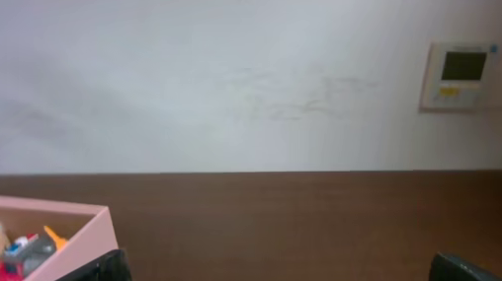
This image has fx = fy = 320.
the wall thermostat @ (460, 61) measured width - 12.2 cm
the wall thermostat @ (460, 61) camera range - 58.5 cm
